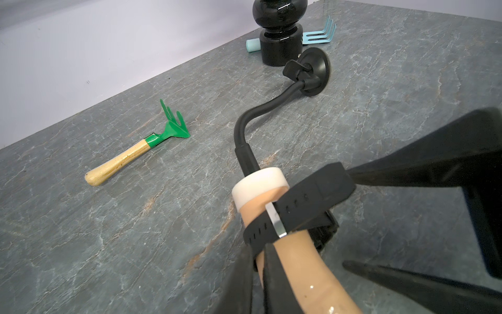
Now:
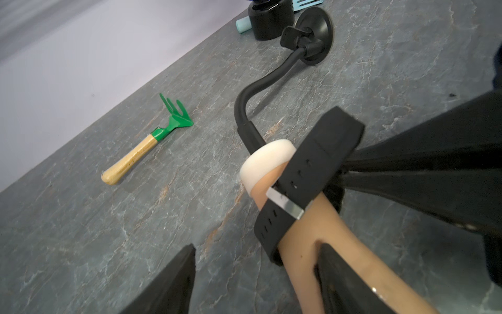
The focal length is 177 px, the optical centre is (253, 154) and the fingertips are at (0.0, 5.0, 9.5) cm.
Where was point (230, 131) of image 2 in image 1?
[225, 153]
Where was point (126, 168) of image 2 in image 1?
[113, 170]
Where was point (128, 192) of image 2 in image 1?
[111, 196]
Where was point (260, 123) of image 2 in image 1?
[256, 151]
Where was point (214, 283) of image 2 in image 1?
[188, 313]
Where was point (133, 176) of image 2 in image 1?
[119, 179]
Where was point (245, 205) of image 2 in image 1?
[230, 234]
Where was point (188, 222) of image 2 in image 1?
[171, 242]
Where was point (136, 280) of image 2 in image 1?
[106, 297]
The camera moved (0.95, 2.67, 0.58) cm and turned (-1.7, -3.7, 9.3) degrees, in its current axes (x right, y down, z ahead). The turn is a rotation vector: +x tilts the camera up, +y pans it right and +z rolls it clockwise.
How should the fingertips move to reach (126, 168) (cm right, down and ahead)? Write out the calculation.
In image 1: (113, 170)
Lens distortion: small
Corrected for the turn = (113, 170) rotated by (1.7, 3.7, -9.3) degrees = (135, 185)
Shift in y = 185 − 168 = 17 px
Pixels from centre = 185 − 154 = 31 px
Depth = (focal length × move down − pixels from centre × move ahead) ÷ shift = (177 × 2.67 − 31 × 0.58) ÷ 17 = (472.59 − 17.98) ÷ 17 = 454.61 ÷ 17 = 26.7 cm
Right of the camera ≈ -19.3 cm
Down from the camera ≈ 1.9 cm
Offset = (right, down, depth) − fingertips = (-19.3, 1.9, 26.7) − (0.0, 5.0, 9.5) = (-19.3, -3.1, 17.2) cm
Would closing now pinch that exact spot? no
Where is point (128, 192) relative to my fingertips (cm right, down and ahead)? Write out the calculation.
In image 1: (111, 196)
Lens distortion: small
Corrected for the turn = (111, 196) rotated by (1.7, 3.7, -9.3) degrees = (137, 209)
Shift in y = 209 − 192 = 17 px
Pixels from centre = 209 − 154 = 55 px
Depth = (focal length × move down − pixels from centre × move ahead) ÷ shift = (177 × 2.67 − 55 × 0.58) ÷ 17 = (472.59 − 31.9) ÷ 17 = 440.69 ÷ 17 = 25.9 cm
Right of the camera ≈ -18.3 cm
Down from the camera ≈ 5.2 cm
Offset = (right, down, depth) − fingertips = (-18.3, 5.2, 25.9) − (0.0, 5.0, 9.5) = (-18.3, 0.2, 16.4) cm
Would closing now pinch that exact spot? no
